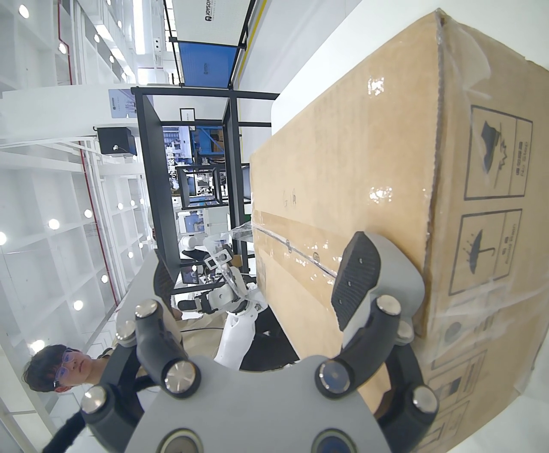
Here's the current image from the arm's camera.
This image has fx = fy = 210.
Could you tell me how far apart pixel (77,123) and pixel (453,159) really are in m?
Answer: Around 4.10 meters.
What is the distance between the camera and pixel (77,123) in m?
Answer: Around 2.72 meters.
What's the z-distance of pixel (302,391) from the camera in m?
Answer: Around 0.05 meters.
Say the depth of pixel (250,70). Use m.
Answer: Around 2.99 meters.
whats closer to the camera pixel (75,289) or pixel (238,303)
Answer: Pixel (238,303).
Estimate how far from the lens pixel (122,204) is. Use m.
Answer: Around 4.85 meters.
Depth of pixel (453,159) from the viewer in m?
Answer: Around 0.07 meters.
